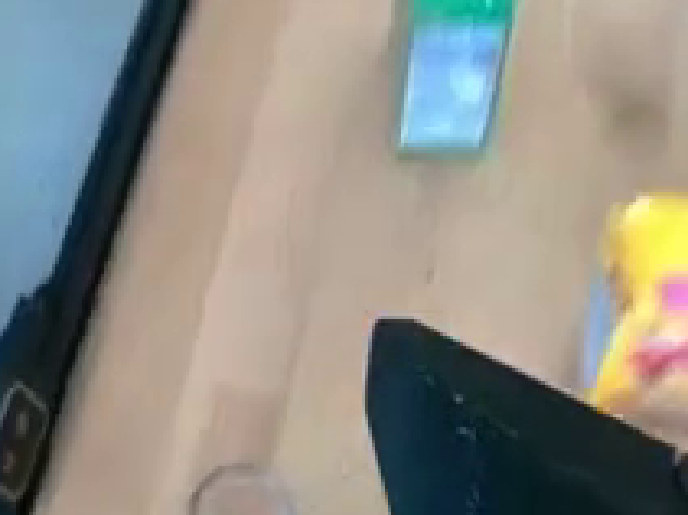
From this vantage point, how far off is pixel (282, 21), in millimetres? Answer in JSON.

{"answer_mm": 567}

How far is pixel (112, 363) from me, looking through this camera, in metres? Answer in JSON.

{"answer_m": 0.491}

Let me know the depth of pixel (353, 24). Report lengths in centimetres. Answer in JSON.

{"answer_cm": 56.4}

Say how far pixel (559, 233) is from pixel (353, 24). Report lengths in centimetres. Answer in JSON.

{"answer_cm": 15.0}

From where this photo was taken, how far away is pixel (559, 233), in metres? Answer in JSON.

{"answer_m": 0.514}

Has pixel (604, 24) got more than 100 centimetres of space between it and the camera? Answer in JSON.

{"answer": false}

